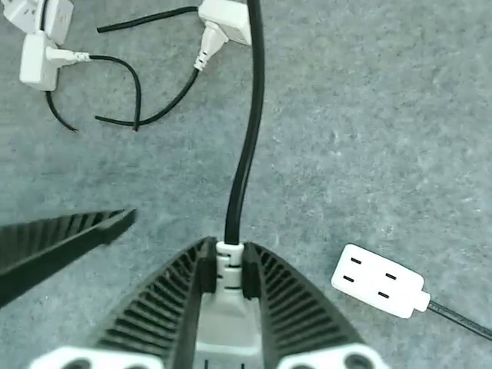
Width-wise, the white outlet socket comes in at 3.0 centimetres.
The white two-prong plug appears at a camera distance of 12.3 centimetres.
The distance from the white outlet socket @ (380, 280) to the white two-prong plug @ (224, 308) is 12.3 centimetres.
